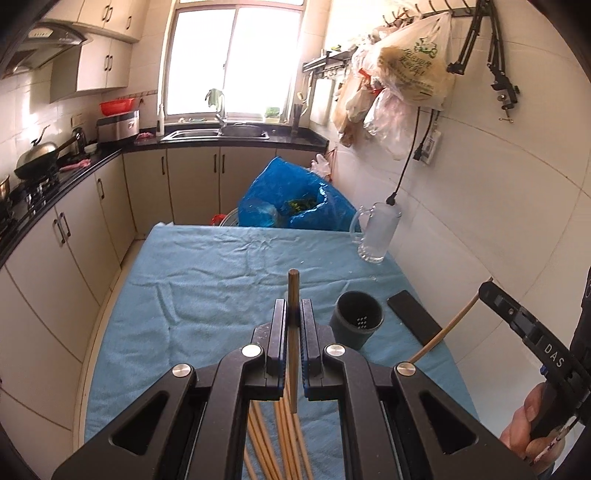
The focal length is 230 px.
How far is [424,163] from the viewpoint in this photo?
24.06 inches

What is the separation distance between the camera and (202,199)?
149.5 centimetres

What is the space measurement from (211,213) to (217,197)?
0.14m

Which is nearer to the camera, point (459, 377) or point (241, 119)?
point (459, 377)

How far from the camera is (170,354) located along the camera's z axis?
31.0 cm

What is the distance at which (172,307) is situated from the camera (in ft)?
1.27

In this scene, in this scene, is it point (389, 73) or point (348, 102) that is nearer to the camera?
point (389, 73)

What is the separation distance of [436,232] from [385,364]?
1.426ft

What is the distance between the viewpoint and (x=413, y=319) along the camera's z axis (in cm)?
44.6

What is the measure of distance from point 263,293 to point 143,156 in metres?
1.40

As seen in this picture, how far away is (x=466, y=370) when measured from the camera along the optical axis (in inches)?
16.27

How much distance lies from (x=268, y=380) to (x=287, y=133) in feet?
6.37

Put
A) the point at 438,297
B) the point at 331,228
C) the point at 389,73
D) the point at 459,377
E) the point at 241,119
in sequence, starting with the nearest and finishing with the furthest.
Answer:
the point at 459,377, the point at 389,73, the point at 438,297, the point at 331,228, the point at 241,119

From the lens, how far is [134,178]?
126.5 cm

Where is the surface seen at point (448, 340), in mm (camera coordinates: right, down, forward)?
(449, 272, 503)

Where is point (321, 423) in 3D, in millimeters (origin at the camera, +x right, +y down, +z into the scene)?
(42, 265, 263)

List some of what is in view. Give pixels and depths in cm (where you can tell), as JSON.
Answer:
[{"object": "dark round utensil cup", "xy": [358, 319], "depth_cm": 37.4}, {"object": "blue bag", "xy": [291, 199], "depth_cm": 92.5}, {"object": "glass mug", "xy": [376, 236]}, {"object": "wooden chopstick", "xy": [293, 291]}, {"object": "black phone", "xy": [413, 321], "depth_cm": 44.1}]

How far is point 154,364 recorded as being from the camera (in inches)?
11.25
